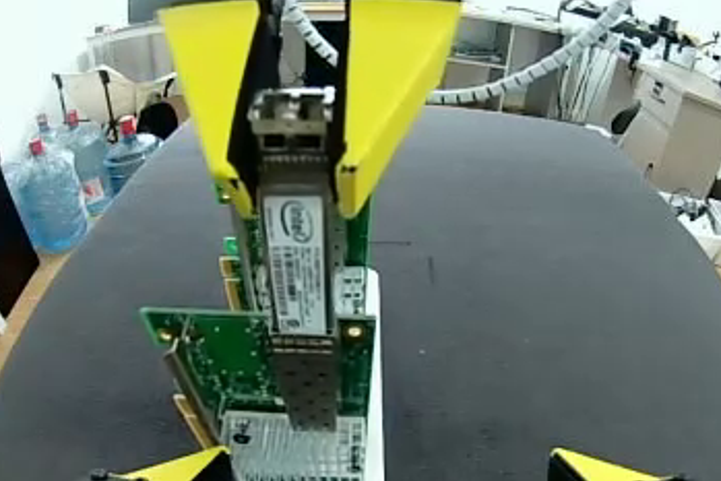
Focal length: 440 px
Q: Any idea how wide the white label located at <292, 219> is? I need it in mm. No need to be exact.
A: 12 mm
